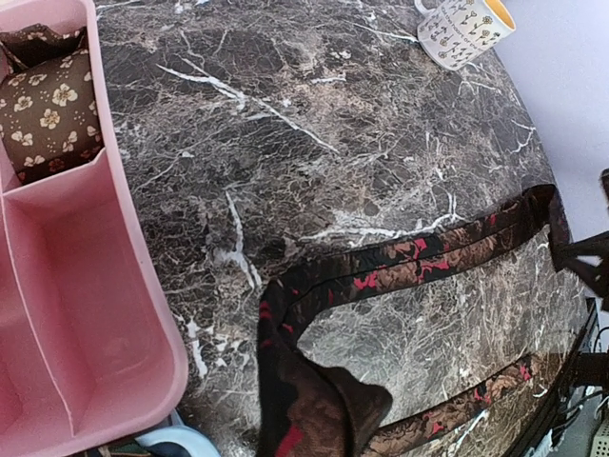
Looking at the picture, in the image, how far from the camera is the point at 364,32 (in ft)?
1.111

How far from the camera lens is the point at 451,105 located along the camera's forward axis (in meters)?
0.377

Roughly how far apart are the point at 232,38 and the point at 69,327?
0.875 ft

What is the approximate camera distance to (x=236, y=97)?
24.8cm

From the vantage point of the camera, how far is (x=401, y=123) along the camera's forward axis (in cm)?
32.2

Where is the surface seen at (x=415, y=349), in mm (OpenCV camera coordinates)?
(108, 108, 269)

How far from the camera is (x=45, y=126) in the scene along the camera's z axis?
13.1cm

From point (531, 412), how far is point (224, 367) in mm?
449

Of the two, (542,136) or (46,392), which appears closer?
(46,392)

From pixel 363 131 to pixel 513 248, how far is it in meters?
0.260

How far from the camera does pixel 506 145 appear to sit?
1.394ft

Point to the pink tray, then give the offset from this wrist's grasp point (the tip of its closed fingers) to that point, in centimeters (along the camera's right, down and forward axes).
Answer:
[87, 315], offset (-13.3, -0.1, 7.8)

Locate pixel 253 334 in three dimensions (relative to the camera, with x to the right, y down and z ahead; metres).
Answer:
(-0.029, 0.072, 0.215)

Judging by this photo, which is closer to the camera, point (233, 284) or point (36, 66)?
point (36, 66)

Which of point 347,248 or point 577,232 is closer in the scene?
point 347,248

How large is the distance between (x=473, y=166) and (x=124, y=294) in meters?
0.397

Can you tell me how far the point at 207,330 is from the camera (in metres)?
0.204

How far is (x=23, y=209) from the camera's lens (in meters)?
0.132

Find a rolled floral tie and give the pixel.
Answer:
(48, 114)
